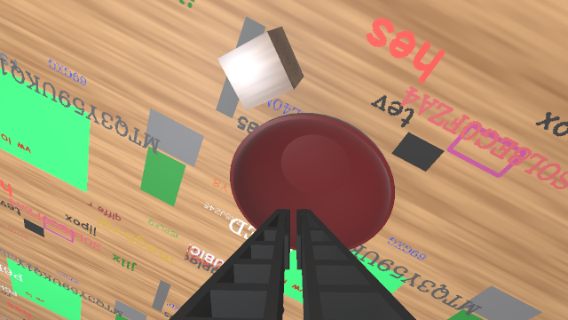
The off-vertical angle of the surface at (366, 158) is 42°.
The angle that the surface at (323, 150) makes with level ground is 0°.
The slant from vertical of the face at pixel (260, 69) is 90°.
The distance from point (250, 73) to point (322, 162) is 7.4 centimetres.
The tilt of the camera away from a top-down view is 32°.
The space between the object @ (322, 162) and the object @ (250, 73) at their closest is 0.9 centimetres.
